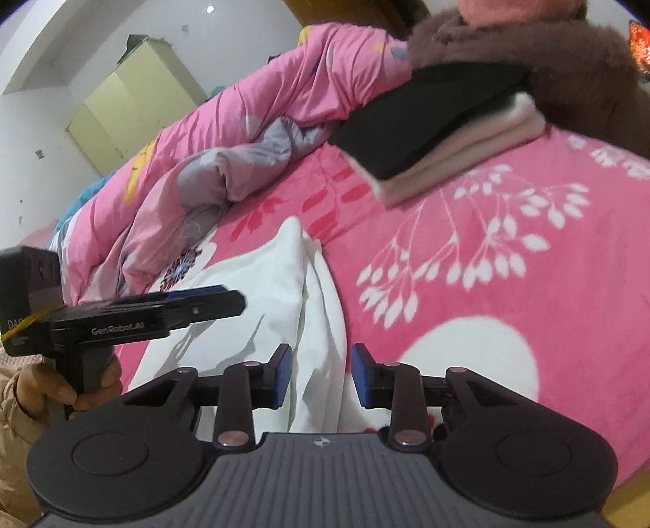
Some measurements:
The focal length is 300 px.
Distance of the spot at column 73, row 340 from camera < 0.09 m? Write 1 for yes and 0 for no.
0
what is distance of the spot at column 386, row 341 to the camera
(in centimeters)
19.1 cm
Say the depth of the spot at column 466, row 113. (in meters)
0.241 m
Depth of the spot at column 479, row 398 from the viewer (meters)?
0.073 m
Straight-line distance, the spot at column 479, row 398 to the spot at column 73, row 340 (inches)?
7.8 in
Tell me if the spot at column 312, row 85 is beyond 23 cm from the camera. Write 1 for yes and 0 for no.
1
